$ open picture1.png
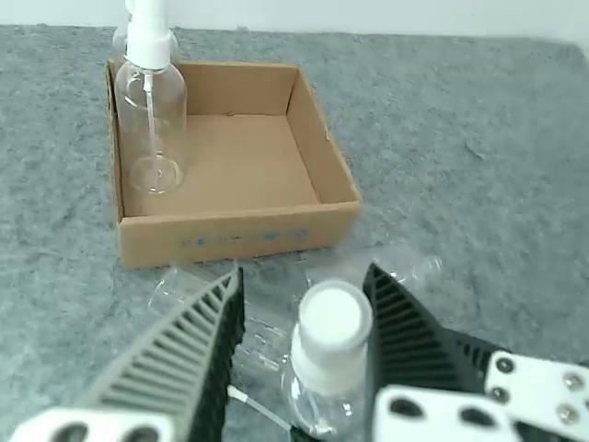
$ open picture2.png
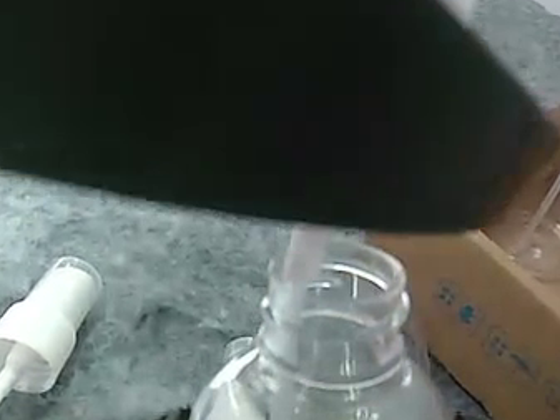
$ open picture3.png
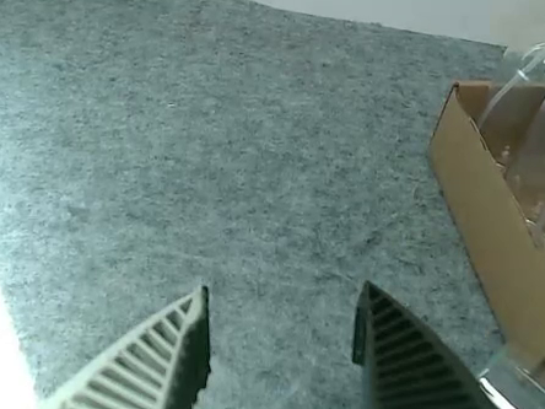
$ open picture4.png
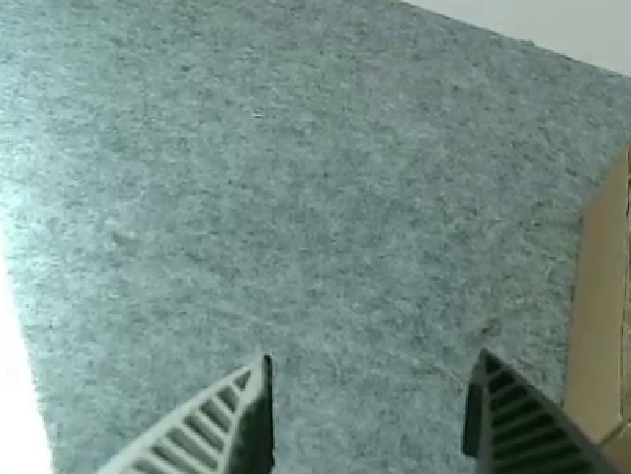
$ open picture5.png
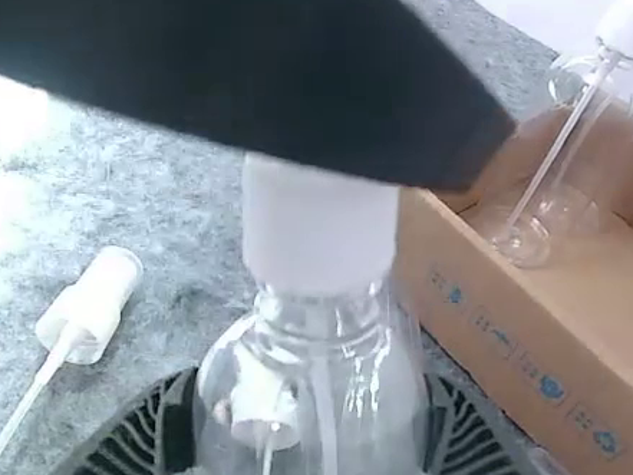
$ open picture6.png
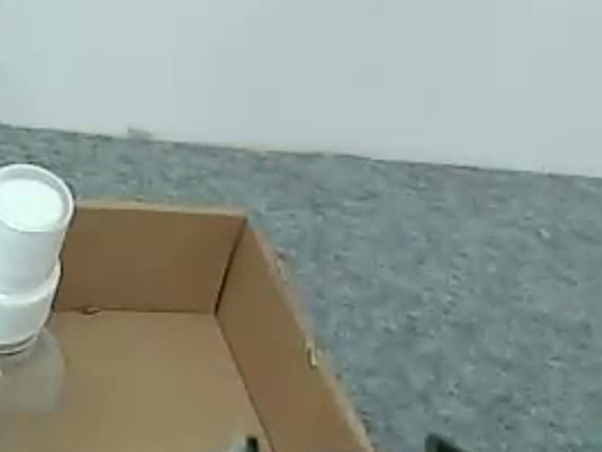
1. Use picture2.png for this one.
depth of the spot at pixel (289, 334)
Roughly 12.0 centimetres from the viewpoint.
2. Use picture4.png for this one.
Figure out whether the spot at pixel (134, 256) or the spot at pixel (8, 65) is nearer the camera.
The closer one is the spot at pixel (134, 256).
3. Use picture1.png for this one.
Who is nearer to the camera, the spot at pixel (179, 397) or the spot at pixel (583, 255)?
That's the spot at pixel (179, 397).
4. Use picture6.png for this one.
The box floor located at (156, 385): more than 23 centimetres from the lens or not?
Yep.
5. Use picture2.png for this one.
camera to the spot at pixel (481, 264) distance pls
Roughly 22.7 centimetres from the viewpoint.
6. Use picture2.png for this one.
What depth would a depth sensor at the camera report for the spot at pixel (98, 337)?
I'd estimate 22.7 centimetres.
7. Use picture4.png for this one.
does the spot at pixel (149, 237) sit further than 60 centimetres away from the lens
Nope.
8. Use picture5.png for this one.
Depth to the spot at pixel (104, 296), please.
The depth is 21.3 centimetres.
